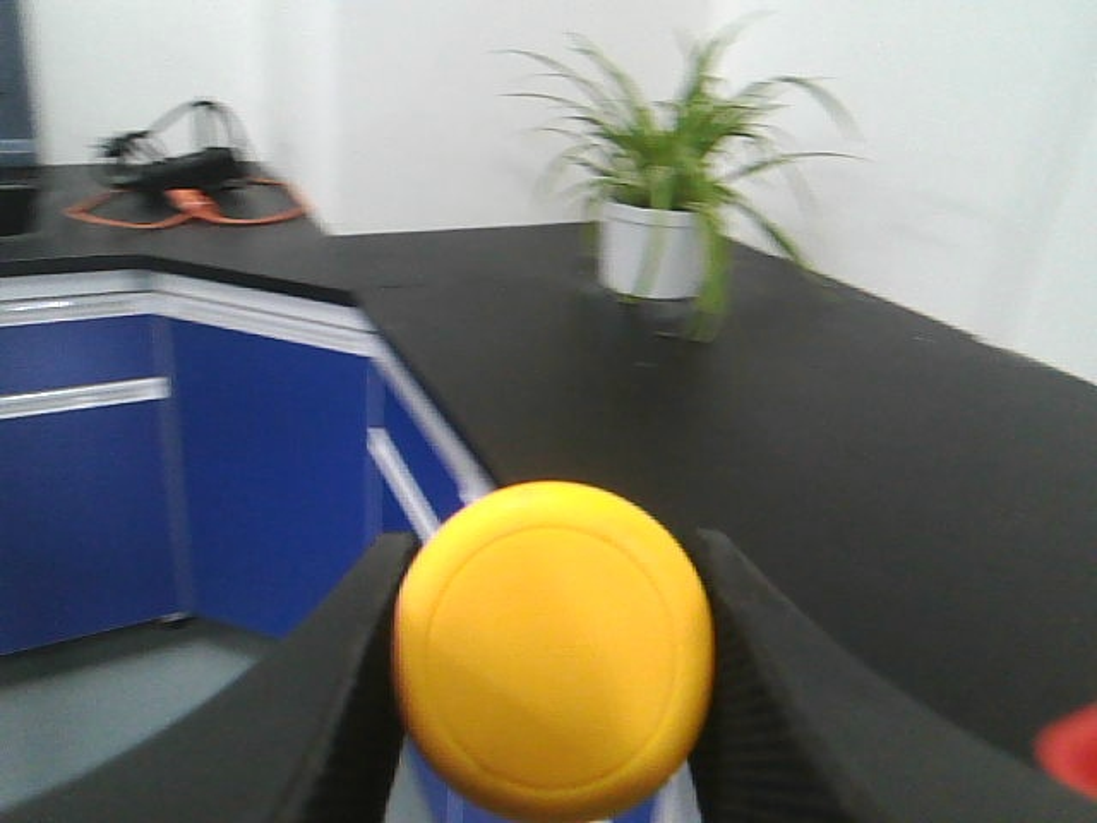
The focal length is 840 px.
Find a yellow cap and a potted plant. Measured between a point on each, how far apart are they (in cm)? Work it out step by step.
Yellow cap: at (554, 655), depth ≈ 8.7 cm
Potted plant: at (669, 163), depth ≈ 115.6 cm
Difference in the image plane ≈ 37.1 cm
Depth difference = 115.6 − 8.7 = 106.9 cm
Straight-line distance = √(difference in the image plane² + depth difference²) = √(37.1² + 106.9²) = 113.2 cm
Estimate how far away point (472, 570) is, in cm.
9.3
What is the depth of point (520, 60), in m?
1.477
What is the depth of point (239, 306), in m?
1.282
